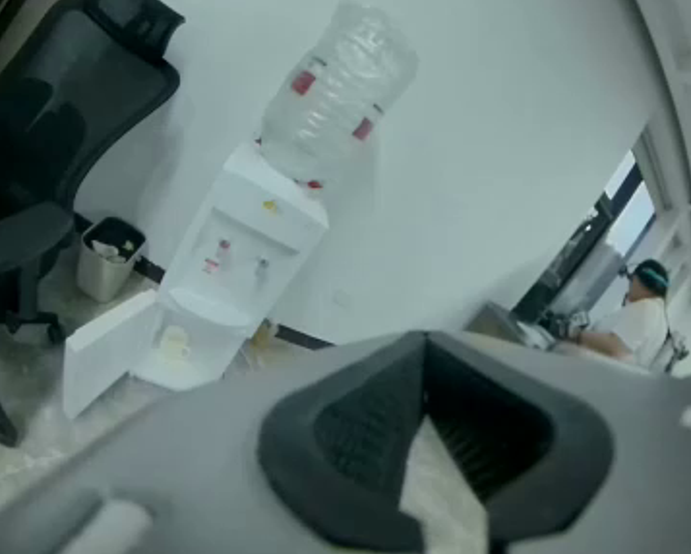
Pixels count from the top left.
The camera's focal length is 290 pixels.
So how far away from us is the point at (558, 227) in this picture? (Unit: centimeters) Round it. Number only.
147
Estimate the true distance between the point at (641, 59) and the point at (581, 163). (Unit: centimeters) Round it. Number only.
88
I need the depth offset of the point at (560, 107) relative to the point at (492, 2), please. (Unit: centimeters) Round it. Number only.
30
Report the depth value at the point at (161, 8). (Unit: centimeters) Round it. Number only.
56
Determine whether the point at (581, 163) is located at a distance greater than 70 cm from the camera.
yes
